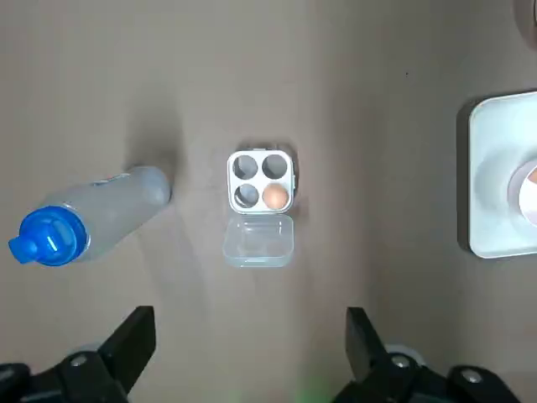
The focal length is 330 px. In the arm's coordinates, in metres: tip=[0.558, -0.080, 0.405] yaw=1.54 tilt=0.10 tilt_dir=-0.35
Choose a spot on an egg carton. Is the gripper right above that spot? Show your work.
Egg carton: pixel (259, 180)
Spot straight below the gripper: (275, 187)
Gap right in the image ~ -0.025 m
Gap up in the image ~ 0.009 m
Image right, in the arm's axes = (cos(yaw), sin(yaw)) = (cos(1.54), sin(1.54)) = (0.031, 1.000)
Image up, in the arm's axes = (-sin(yaw), cos(yaw)) = (-1.000, 0.031)
Move = gap right * image right + gap up * image up = -0.025 * (0.031, 1.000) + 0.009 * (-1.000, 0.031) = (-0.010, -0.025) m
Target = tip + move = (0.558, -0.080) + (-0.010, -0.025) = (0.548, -0.105) m
Distance to move = sqrt((-0.010)**2 + (-0.025)**2) = 0.027 m
Lined up (within 0.02 m)? 0.027 >= 0.02, so no
